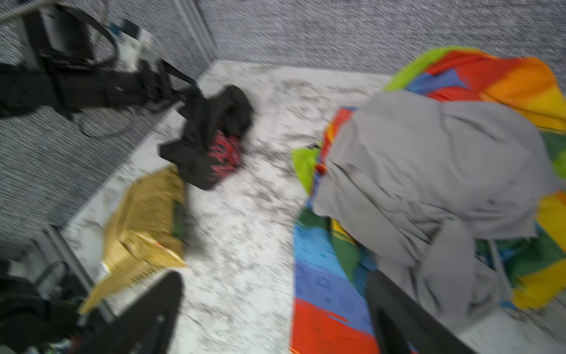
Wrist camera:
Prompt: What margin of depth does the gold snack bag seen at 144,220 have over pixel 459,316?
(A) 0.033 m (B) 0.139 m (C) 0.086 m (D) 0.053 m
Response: B

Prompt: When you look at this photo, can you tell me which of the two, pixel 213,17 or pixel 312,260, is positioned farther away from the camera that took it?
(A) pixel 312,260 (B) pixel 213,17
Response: B

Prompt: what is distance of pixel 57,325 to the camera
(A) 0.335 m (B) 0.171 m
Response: A

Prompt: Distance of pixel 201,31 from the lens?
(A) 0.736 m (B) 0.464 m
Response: A

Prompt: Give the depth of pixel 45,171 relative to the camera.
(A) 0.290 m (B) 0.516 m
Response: B

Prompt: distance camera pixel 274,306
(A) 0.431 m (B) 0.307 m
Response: B

